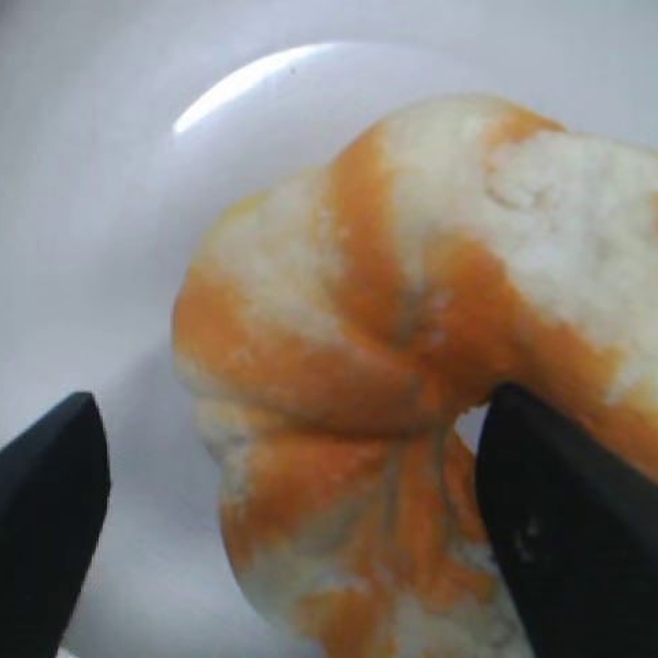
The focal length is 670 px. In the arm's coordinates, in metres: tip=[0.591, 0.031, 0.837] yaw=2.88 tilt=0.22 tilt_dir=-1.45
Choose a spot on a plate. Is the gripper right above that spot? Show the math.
Plate: pixel (63, 143)
Going straight down, the gripper lands at: (296, 445)
Error right in the image ≈ -0.060 m
Error up in the image ≈ 0.053 m
Image right, in the arm's axes = (cos(yaw), sin(yaw)) = (cos(2.88), sin(2.88)) = (-0.966, 0.259)
Image up, in the arm's axes = (-sin(yaw), cos(yaw)) = (-0.259, -0.966)
Move = error right × image right + error up × image up = -0.060 × (-0.966, 0.259) + 0.053 × (-0.259, -0.966) = (0.044, -0.067) m
Target = tip + move = (0.591, 0.031) + (0.044, -0.067) = (0.635, -0.036) m
Distance to move = √(0.044² + (-0.067)²) = 0.080 m
Lined up (within 0.02 m)? 0.080 ≥ 0.02, so no
